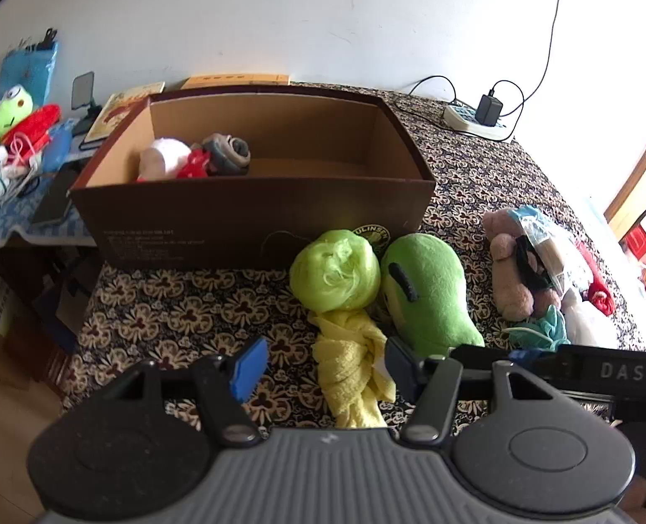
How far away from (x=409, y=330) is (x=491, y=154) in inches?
20.20

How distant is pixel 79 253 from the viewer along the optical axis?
0.620 meters

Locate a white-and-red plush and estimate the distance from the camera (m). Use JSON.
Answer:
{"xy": [172, 159], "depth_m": 0.307}

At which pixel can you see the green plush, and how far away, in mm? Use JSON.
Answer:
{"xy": [426, 290], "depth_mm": 228}

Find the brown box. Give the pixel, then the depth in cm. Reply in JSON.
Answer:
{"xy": [255, 215], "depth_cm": 24.6}

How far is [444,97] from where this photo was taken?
0.722 metres

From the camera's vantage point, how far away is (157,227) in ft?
0.793

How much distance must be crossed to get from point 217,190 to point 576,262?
1.295ft

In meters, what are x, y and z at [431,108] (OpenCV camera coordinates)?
(0.265, -0.383, 0.669)

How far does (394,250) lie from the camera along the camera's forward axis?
0.259 meters

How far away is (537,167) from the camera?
1.868ft

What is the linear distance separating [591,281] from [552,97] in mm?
768

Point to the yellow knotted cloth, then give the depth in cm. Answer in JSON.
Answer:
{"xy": [355, 365], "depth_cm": 21.8}

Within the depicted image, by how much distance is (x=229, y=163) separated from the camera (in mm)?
352

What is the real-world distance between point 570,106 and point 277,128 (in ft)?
3.250

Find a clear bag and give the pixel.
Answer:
(547, 245)

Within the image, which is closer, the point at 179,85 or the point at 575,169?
the point at 179,85

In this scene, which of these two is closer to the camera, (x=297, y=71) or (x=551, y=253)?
(x=551, y=253)

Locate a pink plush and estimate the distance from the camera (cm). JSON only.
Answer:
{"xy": [510, 278], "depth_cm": 29.4}

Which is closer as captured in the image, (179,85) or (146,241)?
(146,241)

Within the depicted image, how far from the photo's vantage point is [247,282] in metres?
0.296

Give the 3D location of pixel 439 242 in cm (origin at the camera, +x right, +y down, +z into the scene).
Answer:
(10.1, -1.7, 25.7)

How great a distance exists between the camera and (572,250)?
0.289 meters
